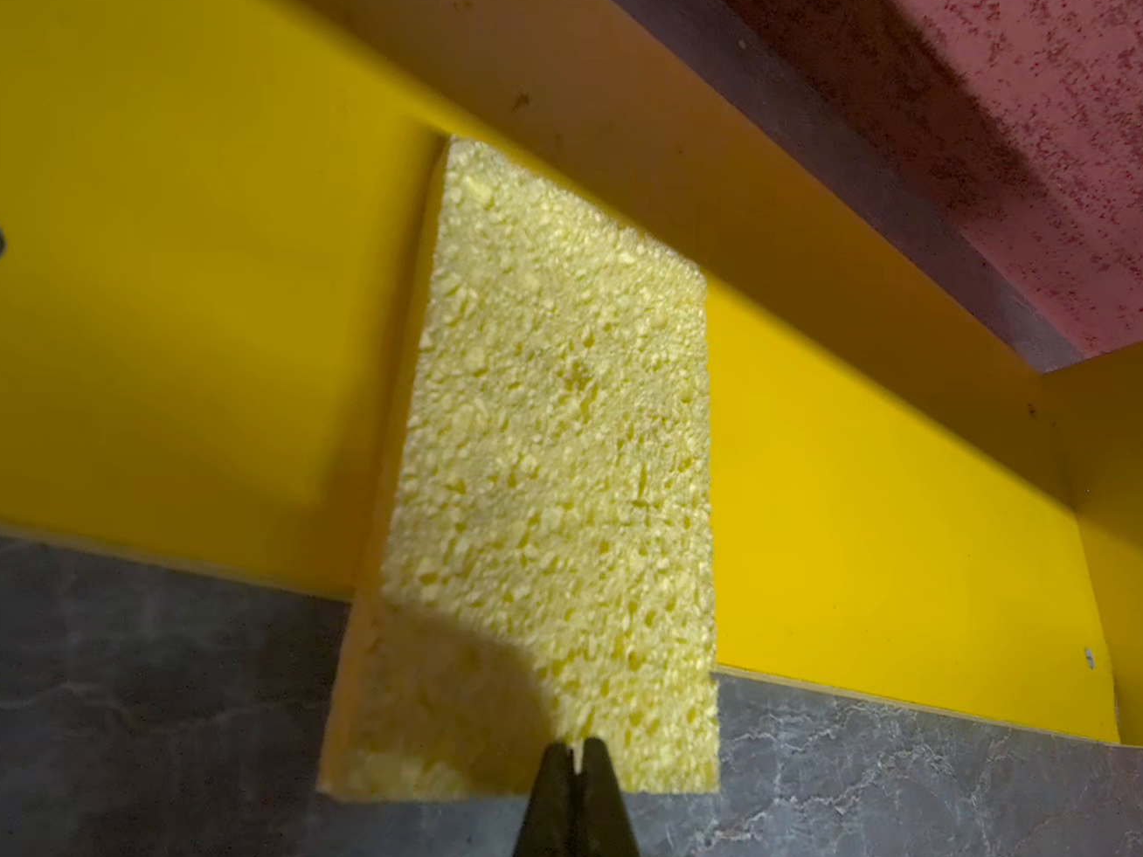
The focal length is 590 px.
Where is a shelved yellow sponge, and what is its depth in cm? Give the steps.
Position in the image: (550, 479)
Endpoints: (512, 161), (519, 794)
Size in pixels = √((519 - 512)² + (794 - 161)²) = 633 px
Physical size ≈ 12.1 cm
Distance = focal length × physical size / size in pixels = 590 × 12.1 / 633 = 11.3 cm
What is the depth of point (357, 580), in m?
0.104
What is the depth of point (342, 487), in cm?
10.8
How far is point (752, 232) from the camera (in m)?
0.215
